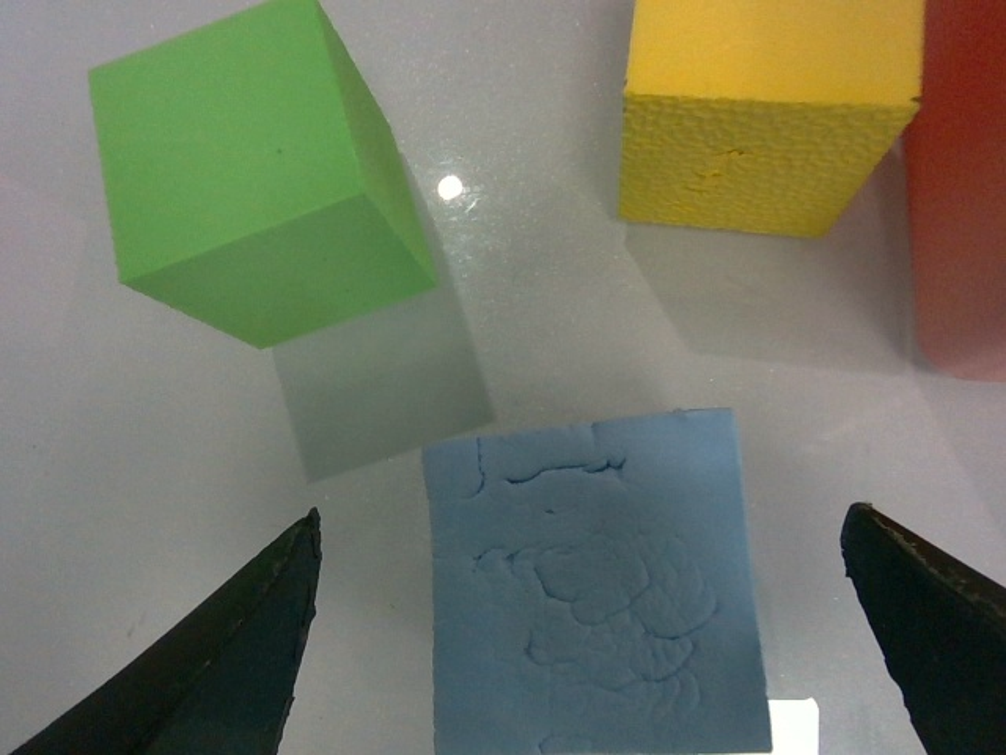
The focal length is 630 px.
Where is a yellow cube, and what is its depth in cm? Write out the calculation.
Position in the image: (771, 110)
Opposite edges: (623, 110), (911, 120)
Apparent span = √((911 - 623)² + (120 - 110)²) = 288 px
Physical span ≈ 6.0 cm
Distance from the camera = focal length × physical span / apparent span = 630 × 6.0 / 288 = 13.1 cm
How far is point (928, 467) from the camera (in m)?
0.175
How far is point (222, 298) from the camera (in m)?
0.163
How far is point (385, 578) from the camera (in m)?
0.192
